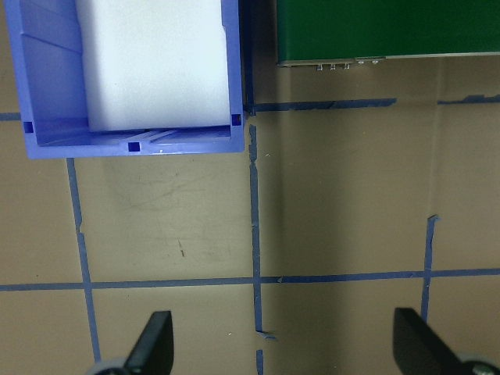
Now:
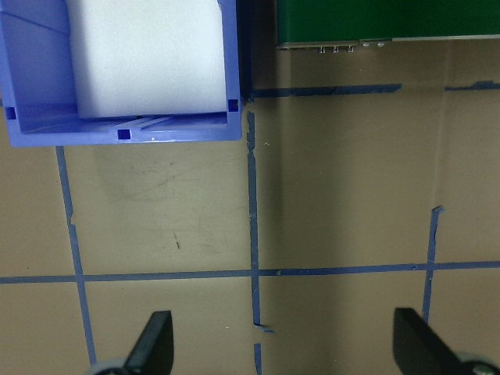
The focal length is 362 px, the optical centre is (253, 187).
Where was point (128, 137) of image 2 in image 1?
[138, 149]
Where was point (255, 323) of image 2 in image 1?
[256, 329]
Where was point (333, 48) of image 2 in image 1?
[331, 66]
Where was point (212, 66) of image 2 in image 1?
[216, 82]
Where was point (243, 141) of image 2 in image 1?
[245, 152]
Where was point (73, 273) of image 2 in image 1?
[81, 280]
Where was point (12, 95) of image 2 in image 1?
[30, 111]
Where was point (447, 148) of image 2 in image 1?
[441, 159]
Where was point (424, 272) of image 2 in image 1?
[422, 279]
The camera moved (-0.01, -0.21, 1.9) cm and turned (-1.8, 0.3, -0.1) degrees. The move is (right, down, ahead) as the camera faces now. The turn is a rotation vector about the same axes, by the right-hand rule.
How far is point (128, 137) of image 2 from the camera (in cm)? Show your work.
In image 1: (138, 149)
Lens distortion: small
Without the rotation = (138, 149) rotated by (1.8, -0.3, 0.1) degrees = (136, 137)
Parallax in x = 136 - 128 = 8 px, too small to triangulate
Depth ≈ 30.3 cm
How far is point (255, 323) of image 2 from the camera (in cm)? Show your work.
In image 1: (256, 329)
Lens distortion: small
Without the rotation = (256, 329) rotated by (1.8, -0.3, 0.1) degrees = (254, 316)
Parallax in y = 316 - 323 = -7 px, too small to triangulate
Depth ≈ 51.6 cm
